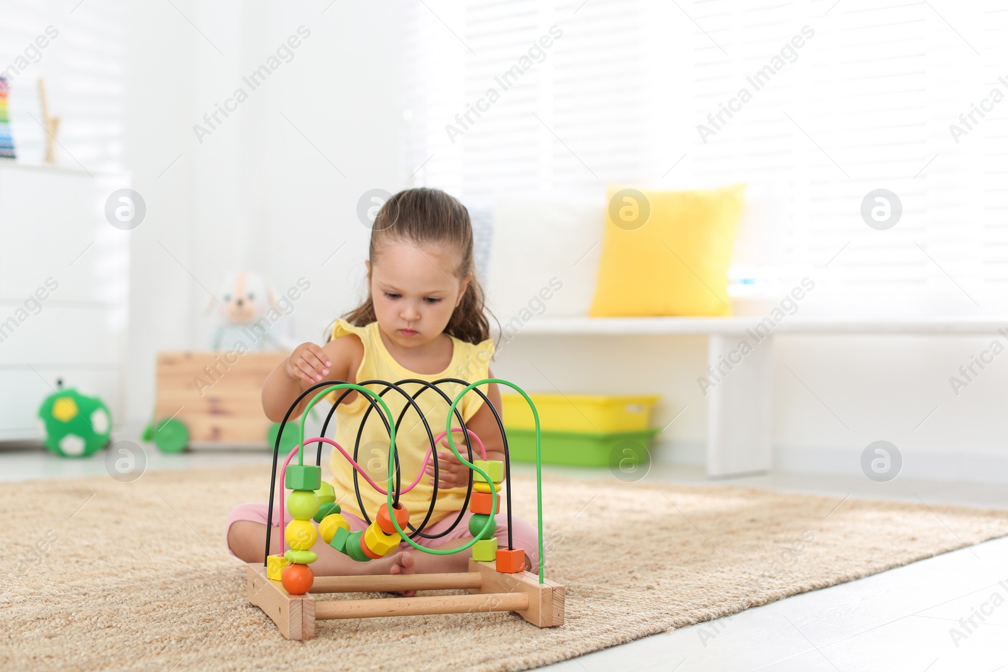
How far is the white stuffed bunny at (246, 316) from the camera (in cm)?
290.0
